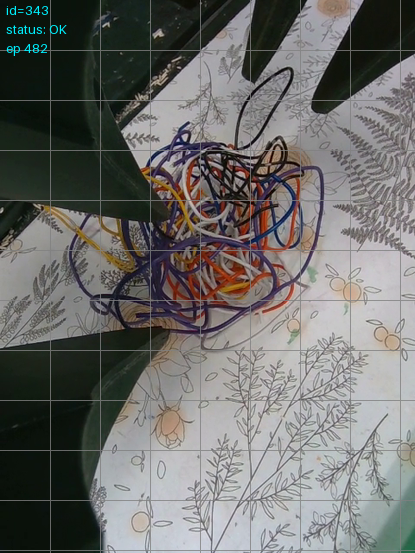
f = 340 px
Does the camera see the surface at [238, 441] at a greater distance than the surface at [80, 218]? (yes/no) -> No.
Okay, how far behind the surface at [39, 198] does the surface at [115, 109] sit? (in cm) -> 16.1 cm.
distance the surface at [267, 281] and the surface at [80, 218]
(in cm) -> 13.0 cm.
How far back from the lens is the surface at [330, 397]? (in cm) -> 18.9 cm.
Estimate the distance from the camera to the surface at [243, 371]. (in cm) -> 19.4 cm.
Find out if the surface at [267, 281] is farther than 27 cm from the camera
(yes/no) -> No.
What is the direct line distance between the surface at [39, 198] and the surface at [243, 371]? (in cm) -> 14.0 cm.
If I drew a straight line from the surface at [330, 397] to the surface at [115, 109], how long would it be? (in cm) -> 25.7 cm.
